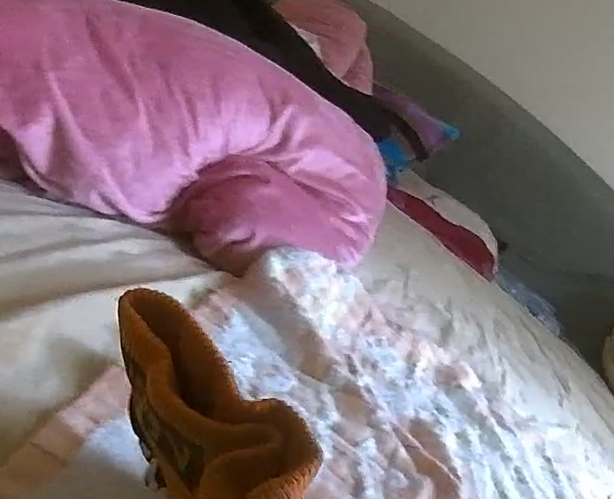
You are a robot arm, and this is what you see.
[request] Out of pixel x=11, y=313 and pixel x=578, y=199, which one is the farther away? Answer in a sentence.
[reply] Seen from the camera, of pixel x=11, y=313 and pixel x=578, y=199 the further one is pixel x=578, y=199.
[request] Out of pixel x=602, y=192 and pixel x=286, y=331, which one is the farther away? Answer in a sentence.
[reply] Seen from the camera, of pixel x=602, y=192 and pixel x=286, y=331 the further one is pixel x=602, y=192.
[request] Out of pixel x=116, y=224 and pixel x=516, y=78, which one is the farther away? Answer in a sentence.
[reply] Seen from the camera, of pixel x=116, y=224 and pixel x=516, y=78 the further one is pixel x=516, y=78.
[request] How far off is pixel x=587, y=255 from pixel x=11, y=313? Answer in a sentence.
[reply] The Euclidean distance from pixel x=11, y=313 to pixel x=587, y=255 measures 2.12 m.
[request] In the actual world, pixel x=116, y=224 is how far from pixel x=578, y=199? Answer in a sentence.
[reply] The distance from pixel x=116, y=224 to pixel x=578, y=199 is 1.97 m.
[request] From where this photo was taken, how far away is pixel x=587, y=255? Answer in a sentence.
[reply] Measured from the camera, pixel x=587, y=255 is 1.96 m away.
